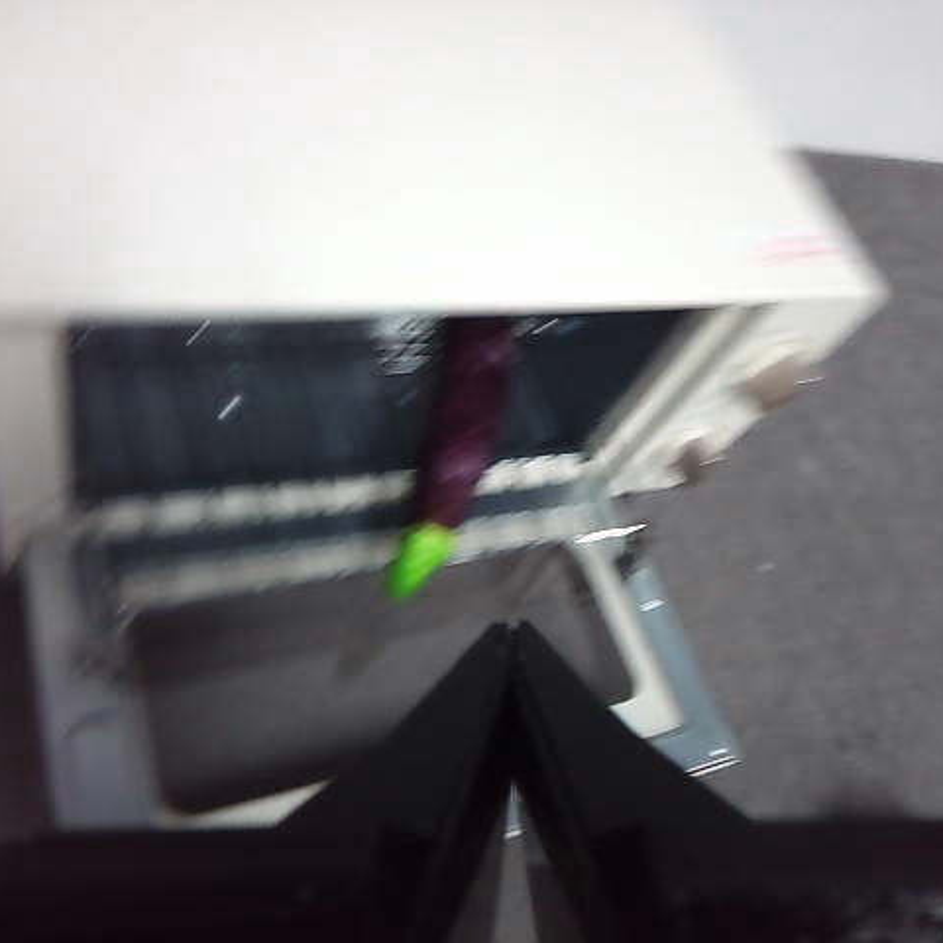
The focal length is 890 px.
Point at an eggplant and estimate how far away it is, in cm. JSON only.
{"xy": [466, 415], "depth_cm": 38.7}
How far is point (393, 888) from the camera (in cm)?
6.2
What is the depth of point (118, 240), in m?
0.265
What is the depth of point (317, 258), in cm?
28.9
